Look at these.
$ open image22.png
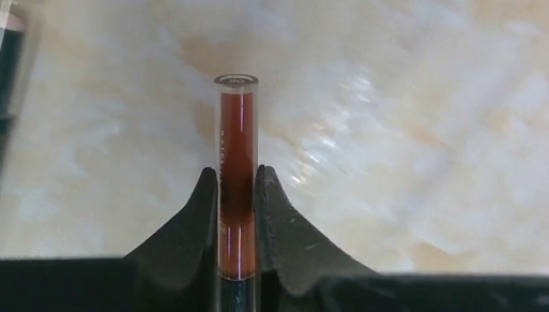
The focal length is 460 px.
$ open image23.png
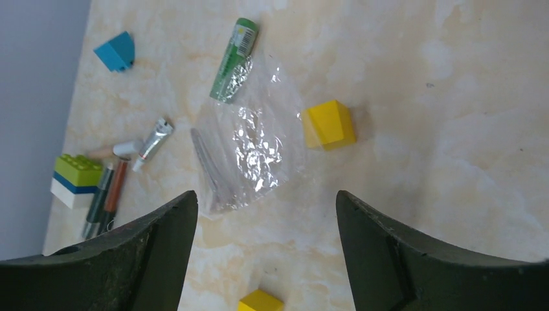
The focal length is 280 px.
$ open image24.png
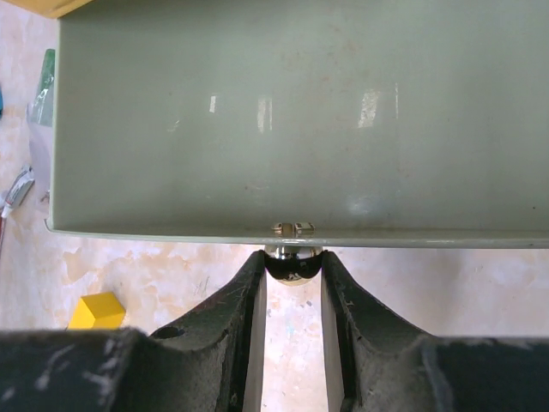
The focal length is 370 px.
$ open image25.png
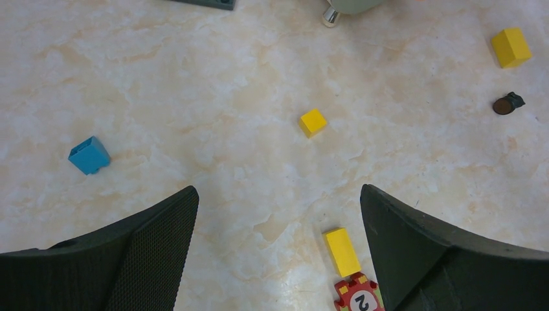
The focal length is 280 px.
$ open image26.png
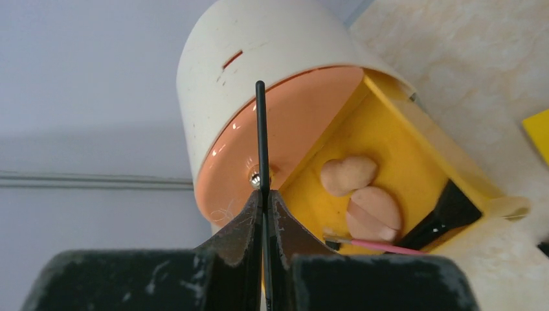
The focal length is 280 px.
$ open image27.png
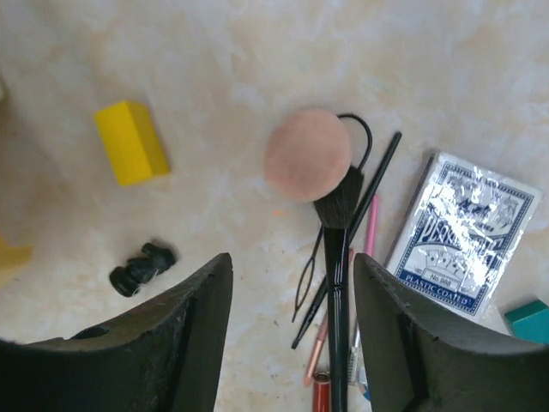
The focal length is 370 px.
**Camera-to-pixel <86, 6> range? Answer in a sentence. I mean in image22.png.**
The depth is 13.4 cm.

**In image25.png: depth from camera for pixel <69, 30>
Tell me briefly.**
40.4 cm.

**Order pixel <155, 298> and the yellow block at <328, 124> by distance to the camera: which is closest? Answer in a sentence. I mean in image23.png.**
Pixel <155, 298> is nearer.

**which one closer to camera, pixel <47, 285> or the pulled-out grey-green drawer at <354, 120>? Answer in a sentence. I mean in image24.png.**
The pulled-out grey-green drawer at <354, 120> is closest.

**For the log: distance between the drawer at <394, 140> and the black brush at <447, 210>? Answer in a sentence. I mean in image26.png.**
I get 7.9 cm.

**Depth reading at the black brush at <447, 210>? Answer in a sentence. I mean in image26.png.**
It's about 20.4 cm away.

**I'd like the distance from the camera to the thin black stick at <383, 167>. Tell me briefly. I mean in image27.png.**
23.6 cm or so.

